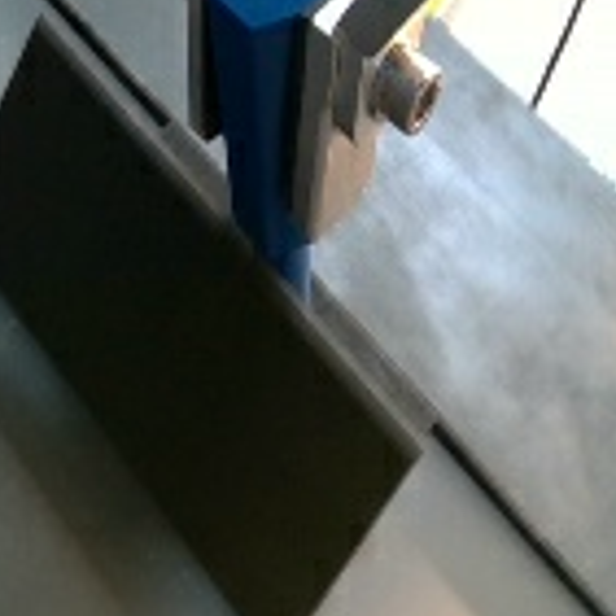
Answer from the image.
Input: Depth estimate for the spot at pixel (351, 526), please. Report lengths in millimeters.
Output: 143 mm.
Input: Please determine how far apart the spot at pixel (460, 334) and the spot at pixel (133, 229) are. Report lengths in millimeters.
Output: 269 mm.
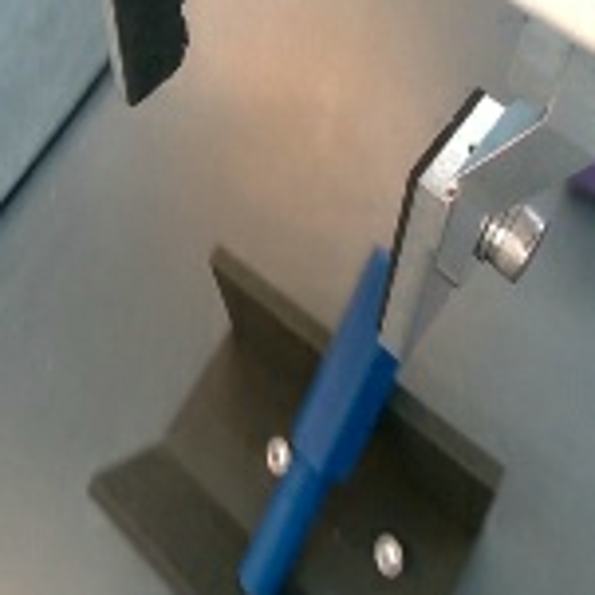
Input: Depth estimate for the spot at pixel (514, 459), please. Report lengths in millimeters.
Output: 246 mm.
Input: Please determine how far apart the spot at pixel (514, 459) and the spot at pixel (360, 415) are. Report lengths in millimeters.
Output: 83 mm.
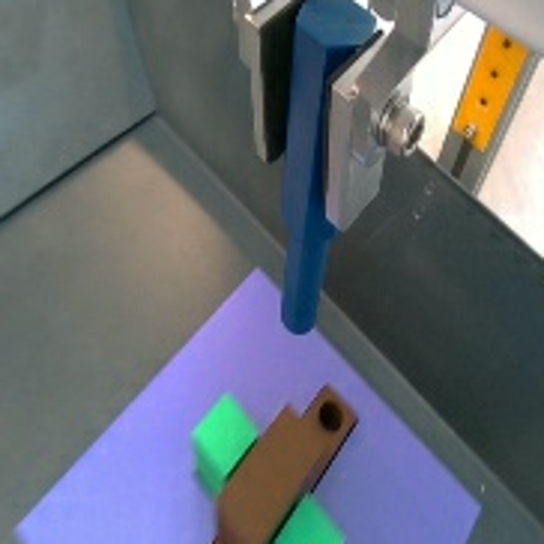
Input: Depth estimate for the spot at pixel (34, 488), please. Report lengths in millimeters.
Output: 372 mm.
Input: Please determine how far apart the spot at pixel (228, 270) and the spot at pixel (34, 488) are. Report lengths in millimeters.
Output: 219 mm.
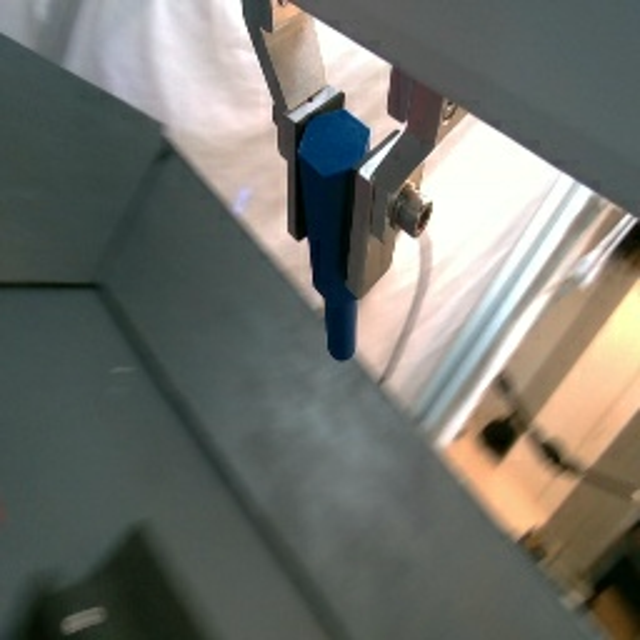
Input: Depth estimate for the spot at pixel (183, 533), please. Report lengths in millimeters.
Output: 373 mm.
Input: Please determine how far apart the spot at pixel (198, 488) and the spot at pixel (116, 426) are. Report lengths in millimeters.
Output: 99 mm.
